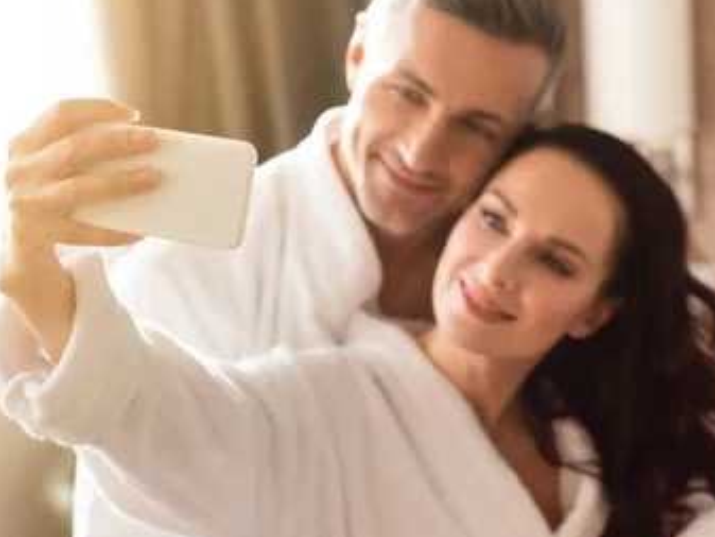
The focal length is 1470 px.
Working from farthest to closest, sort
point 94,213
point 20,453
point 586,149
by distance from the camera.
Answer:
point 20,453 > point 586,149 > point 94,213

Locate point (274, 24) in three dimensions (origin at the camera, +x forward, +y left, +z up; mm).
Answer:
(2824, 158, 466)

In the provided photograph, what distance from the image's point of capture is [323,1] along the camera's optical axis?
299cm

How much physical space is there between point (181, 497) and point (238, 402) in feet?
0.35

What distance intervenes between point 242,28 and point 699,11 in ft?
3.09

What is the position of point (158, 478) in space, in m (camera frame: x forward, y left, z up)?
(1.25, 0.17, -0.18)

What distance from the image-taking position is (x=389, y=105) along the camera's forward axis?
5.04 ft

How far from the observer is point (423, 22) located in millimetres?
1502

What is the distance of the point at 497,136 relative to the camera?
5.07 ft

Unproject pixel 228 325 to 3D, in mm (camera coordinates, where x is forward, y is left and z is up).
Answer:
(1563, 138, -61)

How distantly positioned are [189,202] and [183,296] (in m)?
0.46

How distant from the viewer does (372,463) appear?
1.45 metres

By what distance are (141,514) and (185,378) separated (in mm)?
138

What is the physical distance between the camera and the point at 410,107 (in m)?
1.52

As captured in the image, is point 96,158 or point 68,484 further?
point 68,484

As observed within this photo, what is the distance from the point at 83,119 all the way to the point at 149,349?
0.20 meters

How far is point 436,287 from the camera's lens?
4.89 ft

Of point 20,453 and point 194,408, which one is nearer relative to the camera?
point 194,408

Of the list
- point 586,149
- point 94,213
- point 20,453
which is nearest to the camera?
point 94,213

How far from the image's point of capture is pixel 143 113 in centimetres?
263

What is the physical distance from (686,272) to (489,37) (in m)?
0.33

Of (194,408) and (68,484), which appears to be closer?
(194,408)

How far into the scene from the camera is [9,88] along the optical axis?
247 centimetres
